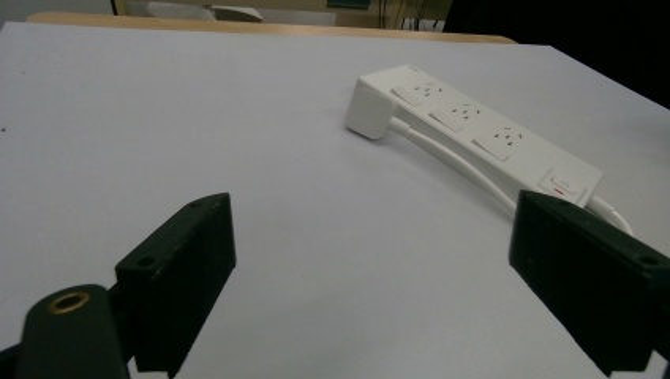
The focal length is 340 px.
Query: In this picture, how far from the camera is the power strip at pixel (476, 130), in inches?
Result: 11.6 inches
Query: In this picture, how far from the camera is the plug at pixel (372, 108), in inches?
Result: 11.4 inches
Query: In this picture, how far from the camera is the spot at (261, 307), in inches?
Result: 6.7 inches
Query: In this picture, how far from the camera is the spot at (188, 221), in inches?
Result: 3.1 inches
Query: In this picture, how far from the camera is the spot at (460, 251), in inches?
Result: 8.7 inches
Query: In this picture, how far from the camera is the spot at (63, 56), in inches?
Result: 11.9 inches
